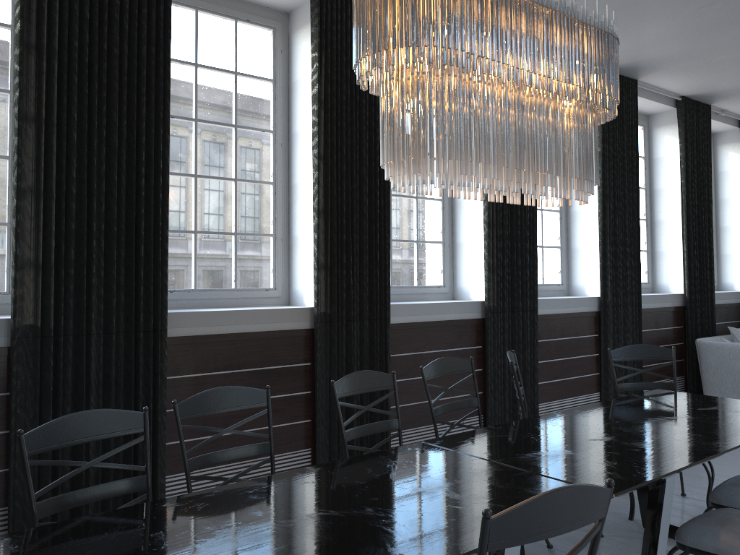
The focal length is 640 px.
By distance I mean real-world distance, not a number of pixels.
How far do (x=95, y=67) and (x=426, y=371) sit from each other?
7.44 feet

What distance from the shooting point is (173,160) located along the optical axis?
3855 millimetres

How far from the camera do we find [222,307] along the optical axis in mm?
3987

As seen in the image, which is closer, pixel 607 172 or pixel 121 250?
pixel 121 250

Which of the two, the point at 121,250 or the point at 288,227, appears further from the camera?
the point at 288,227

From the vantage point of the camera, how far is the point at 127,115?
3.31 meters

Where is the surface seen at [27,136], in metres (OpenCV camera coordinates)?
(-1.61, -0.54, 3.00)

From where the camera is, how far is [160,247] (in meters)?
3.34

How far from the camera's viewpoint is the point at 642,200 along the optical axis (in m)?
7.05

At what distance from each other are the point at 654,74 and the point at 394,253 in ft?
10.7

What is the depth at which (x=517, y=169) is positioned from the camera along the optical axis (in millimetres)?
2259

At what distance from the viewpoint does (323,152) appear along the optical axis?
4.02m

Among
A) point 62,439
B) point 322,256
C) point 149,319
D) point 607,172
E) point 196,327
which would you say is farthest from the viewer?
point 607,172

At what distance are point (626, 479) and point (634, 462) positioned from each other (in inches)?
9.2

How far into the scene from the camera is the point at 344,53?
410cm

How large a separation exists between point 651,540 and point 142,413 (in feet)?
6.20

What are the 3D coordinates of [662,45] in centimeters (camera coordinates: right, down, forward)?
(242, -171, 531)

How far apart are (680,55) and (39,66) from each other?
5012mm

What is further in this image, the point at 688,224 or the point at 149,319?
the point at 688,224

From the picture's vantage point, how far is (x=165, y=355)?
3344 millimetres

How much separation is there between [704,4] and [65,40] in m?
4.16

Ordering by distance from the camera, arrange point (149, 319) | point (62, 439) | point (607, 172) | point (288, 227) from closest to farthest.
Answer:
point (62, 439), point (149, 319), point (288, 227), point (607, 172)

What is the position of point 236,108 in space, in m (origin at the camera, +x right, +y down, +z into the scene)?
(-0.85, -0.91, 4.09)
